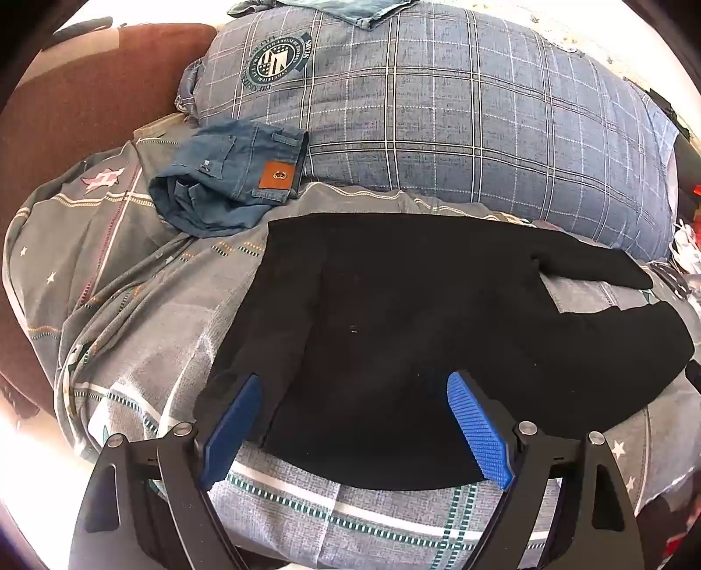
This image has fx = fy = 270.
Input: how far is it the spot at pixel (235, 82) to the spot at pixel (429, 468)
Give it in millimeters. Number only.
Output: 795
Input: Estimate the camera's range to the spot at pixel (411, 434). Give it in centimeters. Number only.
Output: 18.5
